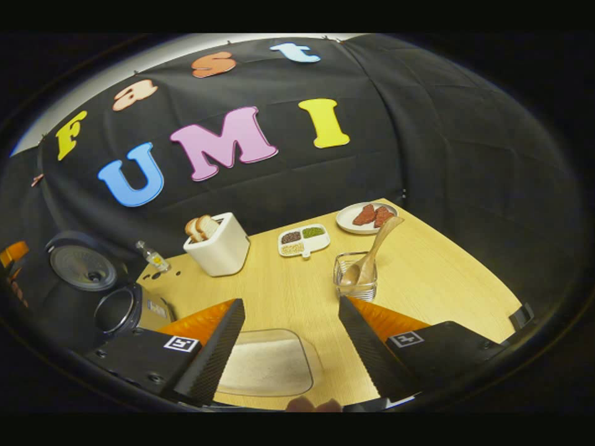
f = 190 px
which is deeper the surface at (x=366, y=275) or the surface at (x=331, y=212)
surface at (x=331, y=212)
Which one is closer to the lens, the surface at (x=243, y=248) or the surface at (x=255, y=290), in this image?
surface at (x=255, y=290)
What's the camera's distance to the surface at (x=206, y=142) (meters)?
0.579
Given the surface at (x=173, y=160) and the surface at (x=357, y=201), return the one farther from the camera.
surface at (x=357, y=201)
